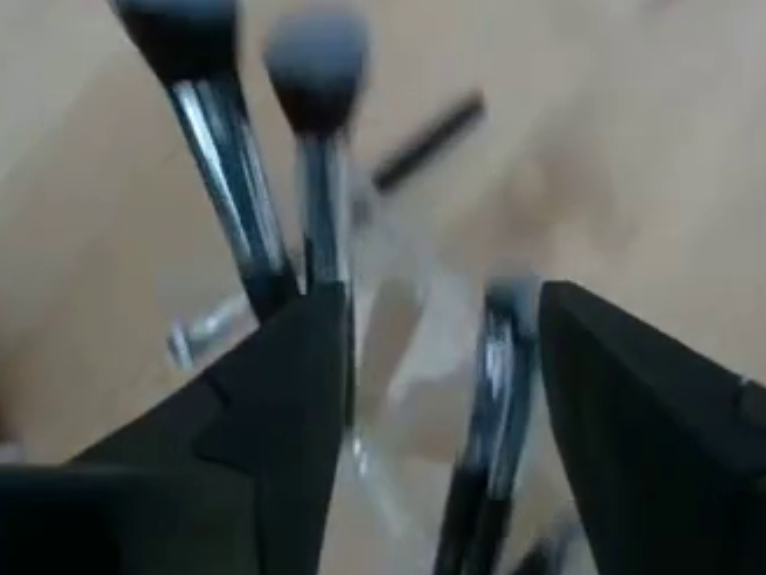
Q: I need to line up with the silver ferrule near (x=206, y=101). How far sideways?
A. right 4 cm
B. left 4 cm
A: B.
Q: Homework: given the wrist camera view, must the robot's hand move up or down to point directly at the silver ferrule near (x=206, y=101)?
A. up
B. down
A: A.
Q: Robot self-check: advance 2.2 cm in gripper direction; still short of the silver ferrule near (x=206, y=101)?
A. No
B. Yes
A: B.
